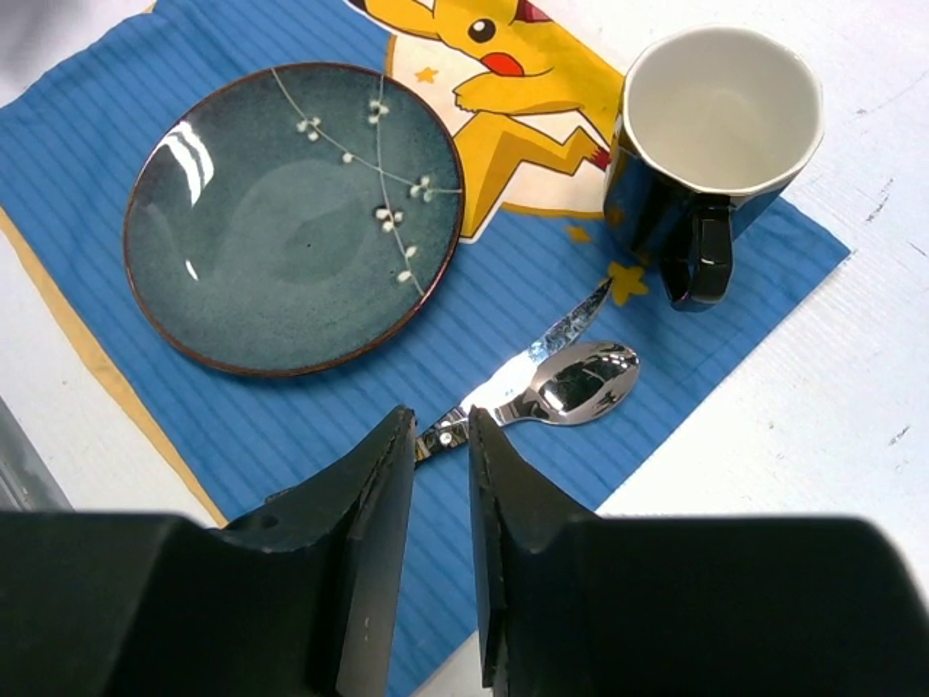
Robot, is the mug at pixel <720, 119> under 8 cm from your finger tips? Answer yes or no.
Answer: No.
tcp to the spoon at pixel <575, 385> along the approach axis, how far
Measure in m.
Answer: Approximately 0.100 m.
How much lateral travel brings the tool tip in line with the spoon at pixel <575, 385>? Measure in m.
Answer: 0.065 m to the right.
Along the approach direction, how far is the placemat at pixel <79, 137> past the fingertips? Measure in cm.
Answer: Approximately 29.2 cm.
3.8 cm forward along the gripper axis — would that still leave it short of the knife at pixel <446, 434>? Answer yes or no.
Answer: Yes.
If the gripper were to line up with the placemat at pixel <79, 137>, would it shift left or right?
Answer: Left.
